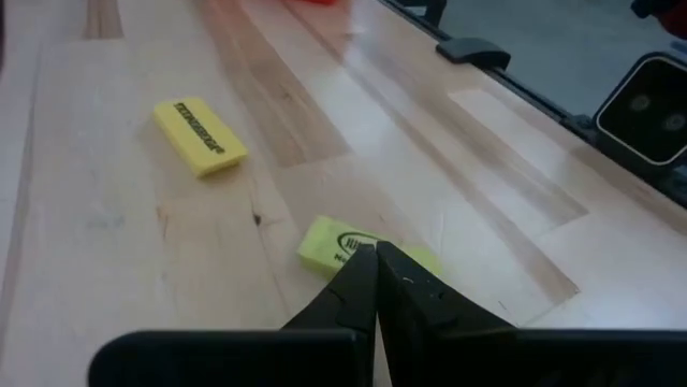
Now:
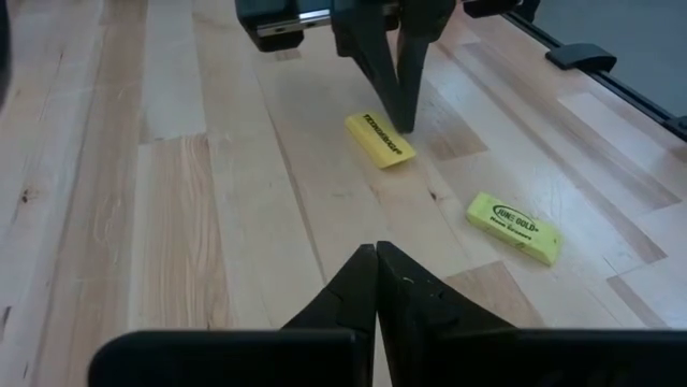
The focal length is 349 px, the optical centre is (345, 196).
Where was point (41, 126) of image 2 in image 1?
out of view
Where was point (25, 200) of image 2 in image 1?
out of view
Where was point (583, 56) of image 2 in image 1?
[475, 50]
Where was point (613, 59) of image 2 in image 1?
[507, 56]
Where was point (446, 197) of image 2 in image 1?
[276, 221]
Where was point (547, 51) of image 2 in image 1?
[437, 43]
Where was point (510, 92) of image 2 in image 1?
[392, 86]
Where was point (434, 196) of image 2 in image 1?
[258, 219]
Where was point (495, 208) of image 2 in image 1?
[341, 237]
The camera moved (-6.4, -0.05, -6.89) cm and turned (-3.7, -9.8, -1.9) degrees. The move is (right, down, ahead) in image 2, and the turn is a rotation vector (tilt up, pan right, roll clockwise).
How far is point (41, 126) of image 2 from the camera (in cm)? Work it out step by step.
Same point in image 1: out of view, so can't triangulate
Estimated depth: about 24.0 cm
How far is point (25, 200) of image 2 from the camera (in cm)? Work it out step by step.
Same point in image 1: out of view, so can't triangulate
Estimated depth: about 19.8 cm
